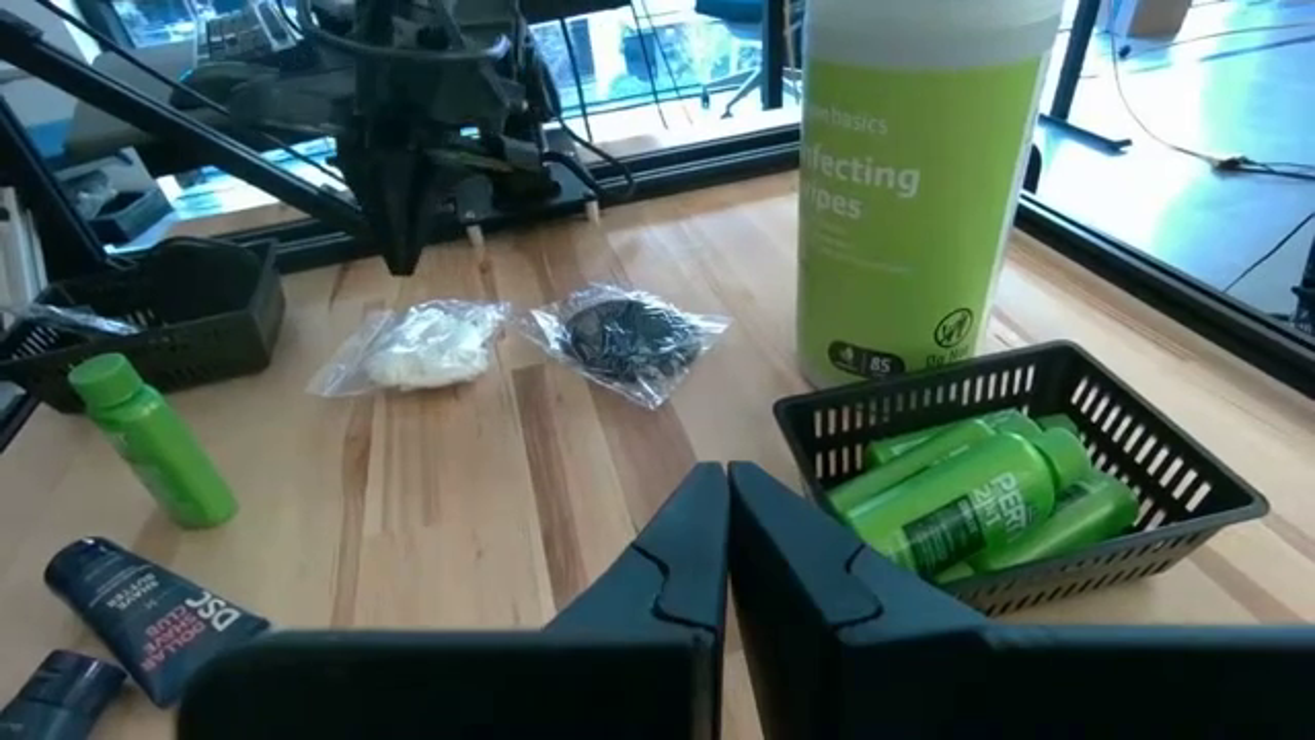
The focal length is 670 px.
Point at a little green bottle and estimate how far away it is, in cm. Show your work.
Position in the image: (153, 440)
Endpoints: (90, 360), (218, 523)
Span in the image = sqrt((218 - 90)**2 + (523 - 360)**2) = 207 px
Physical span ~ 9.9 cm
Distance from the camera = focal length * physical span / span in the image = 670 * 9.9 / 207 = 32.0 cm
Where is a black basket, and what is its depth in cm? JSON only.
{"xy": [1048, 379], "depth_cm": 32.5}
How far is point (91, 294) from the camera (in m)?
0.470
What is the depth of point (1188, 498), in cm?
26.7
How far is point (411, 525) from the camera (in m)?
0.335
